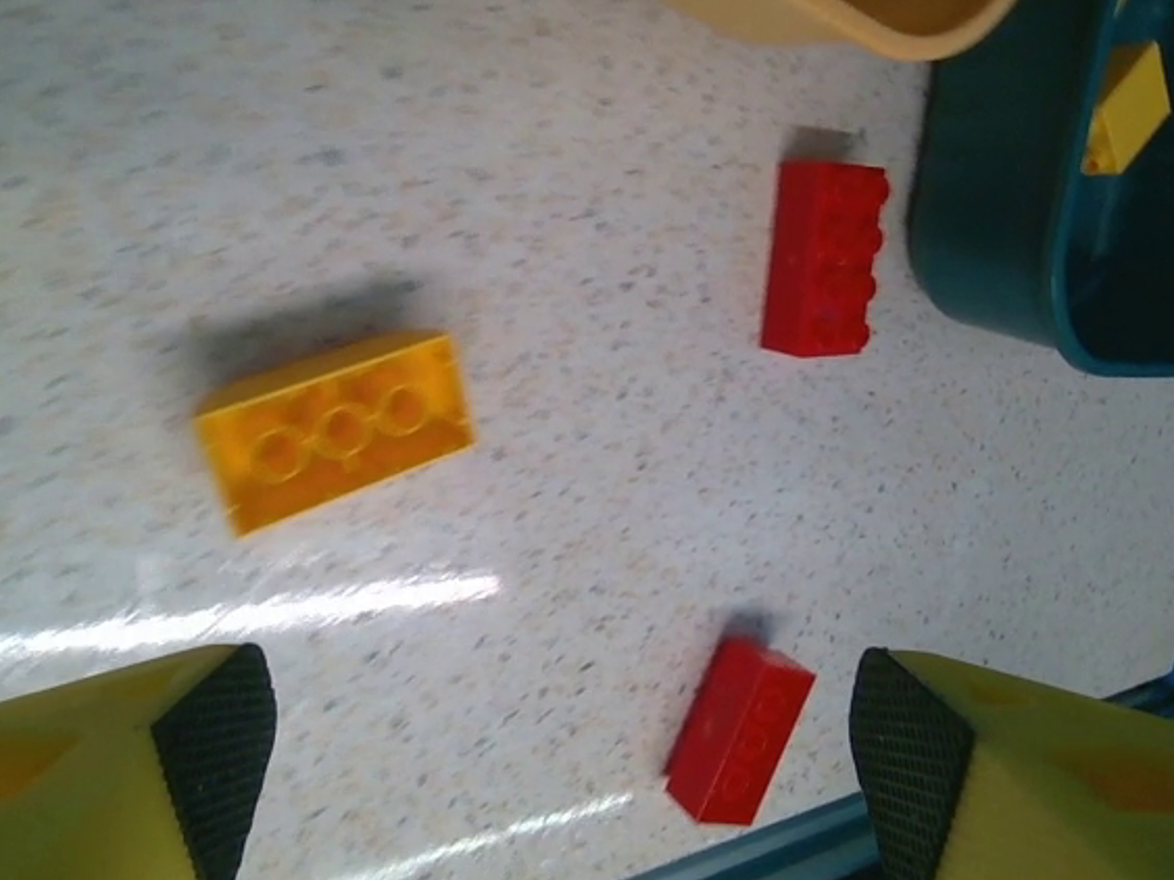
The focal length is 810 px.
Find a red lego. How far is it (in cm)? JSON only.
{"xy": [826, 224], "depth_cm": 26.2}
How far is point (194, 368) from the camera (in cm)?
19.5
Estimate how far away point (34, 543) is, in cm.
18.6
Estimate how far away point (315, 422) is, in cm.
19.3
